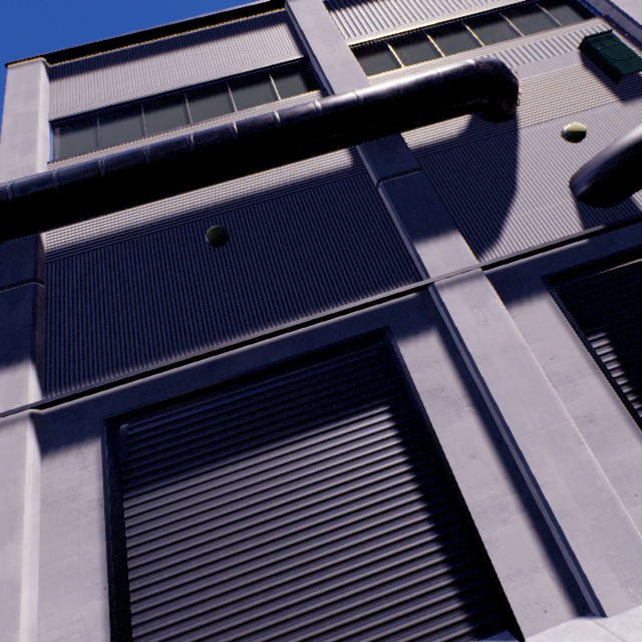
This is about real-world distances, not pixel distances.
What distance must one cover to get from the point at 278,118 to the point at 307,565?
298 inches

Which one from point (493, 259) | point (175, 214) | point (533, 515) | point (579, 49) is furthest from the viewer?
point (579, 49)

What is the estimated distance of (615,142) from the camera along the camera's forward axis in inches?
236

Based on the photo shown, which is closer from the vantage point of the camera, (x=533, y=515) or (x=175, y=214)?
(x=533, y=515)

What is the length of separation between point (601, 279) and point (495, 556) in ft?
17.3

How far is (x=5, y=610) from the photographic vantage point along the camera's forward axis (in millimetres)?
4230

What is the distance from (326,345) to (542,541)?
407 centimetres

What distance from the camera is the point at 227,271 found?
20.6ft

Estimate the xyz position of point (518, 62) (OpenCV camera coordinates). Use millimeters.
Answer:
(5004, -6557, 8148)

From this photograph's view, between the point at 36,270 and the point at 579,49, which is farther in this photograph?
the point at 579,49

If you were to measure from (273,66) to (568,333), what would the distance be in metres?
9.53

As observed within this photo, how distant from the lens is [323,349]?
552cm

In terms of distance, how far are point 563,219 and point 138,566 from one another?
31.1 ft

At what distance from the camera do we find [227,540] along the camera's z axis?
483 cm

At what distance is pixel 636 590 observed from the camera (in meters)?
3.98

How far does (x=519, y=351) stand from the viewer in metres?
5.17

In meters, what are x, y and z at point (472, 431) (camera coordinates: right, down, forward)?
(2.34, 1.71, 4.95)

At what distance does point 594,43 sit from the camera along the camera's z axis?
26.1 feet

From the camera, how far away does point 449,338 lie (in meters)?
5.53

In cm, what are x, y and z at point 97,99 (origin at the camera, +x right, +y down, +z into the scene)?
(-588, -583, 846)

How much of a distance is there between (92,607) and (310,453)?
351 centimetres

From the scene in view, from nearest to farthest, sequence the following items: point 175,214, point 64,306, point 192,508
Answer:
point 192,508, point 64,306, point 175,214

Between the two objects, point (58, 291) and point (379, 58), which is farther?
point (379, 58)
